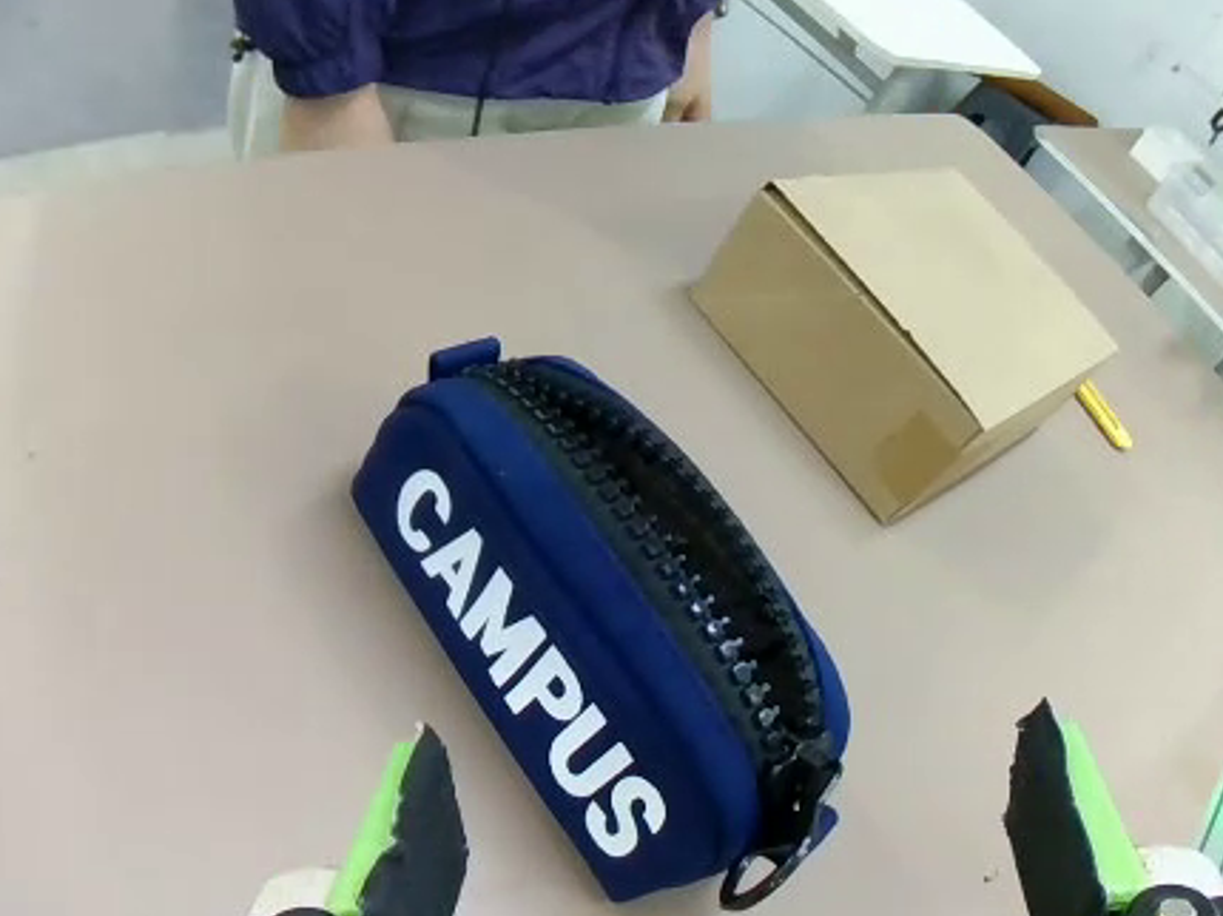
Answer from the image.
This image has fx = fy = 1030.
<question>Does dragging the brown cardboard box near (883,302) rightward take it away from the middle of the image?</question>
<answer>Yes.</answer>
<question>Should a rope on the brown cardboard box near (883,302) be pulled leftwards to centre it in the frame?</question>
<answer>Yes.</answer>
